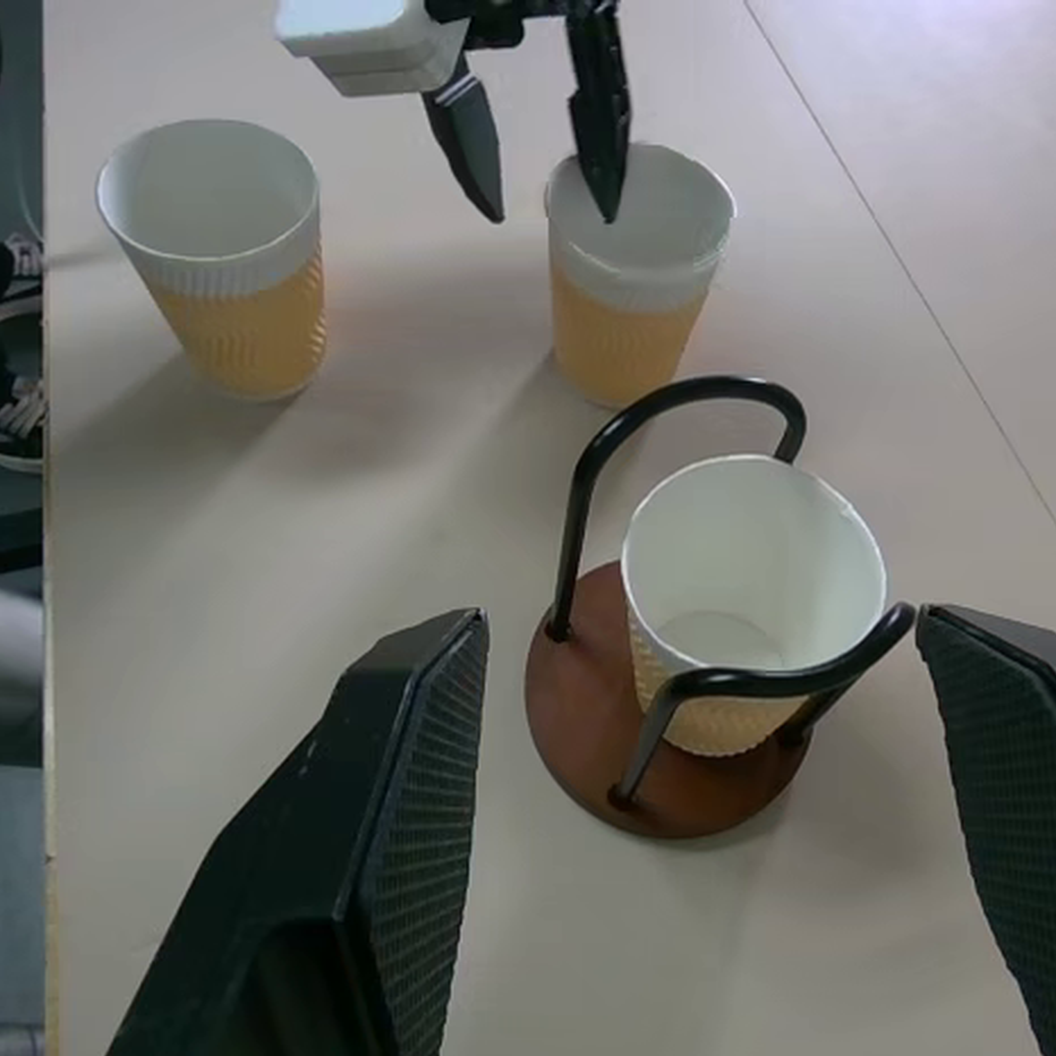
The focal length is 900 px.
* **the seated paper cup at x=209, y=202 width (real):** 62mm
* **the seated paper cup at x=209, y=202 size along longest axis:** 97mm
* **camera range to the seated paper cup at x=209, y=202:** 340mm
